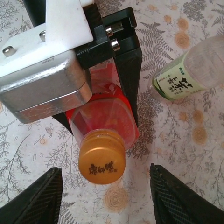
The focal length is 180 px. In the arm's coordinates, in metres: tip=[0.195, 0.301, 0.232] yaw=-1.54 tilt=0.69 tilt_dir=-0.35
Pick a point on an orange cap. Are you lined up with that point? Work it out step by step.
Orange cap: pixel (101, 163)
Where the gripper would land if lowered straight down: (99, 170)
Gap right in the image ≈ 0.001 m
Gap up in the image ≈ 0.005 m
Image right, in the arm's axes = (cos(yaw), sin(yaw)) = (cos(-1.54), sin(-1.54)) = (0.031, -1.000)
Image up, in the arm's axes = (-sin(yaw), cos(yaw)) = (1.000, 0.031)
Move = gap right × image right + gap up × image up = 0.001 × (0.031, -1.000) + 0.005 × (1.000, 0.031) = (0.005, -0.001) m
Target = tip + move = (0.195, 0.301) + (0.005, -0.001) = (0.200, 0.300) m
Length of the move = √(0.005² + (-0.001)²) = 0.005 m
Lined up (within 0.02 m)? 0.005 < 0.02, so yes
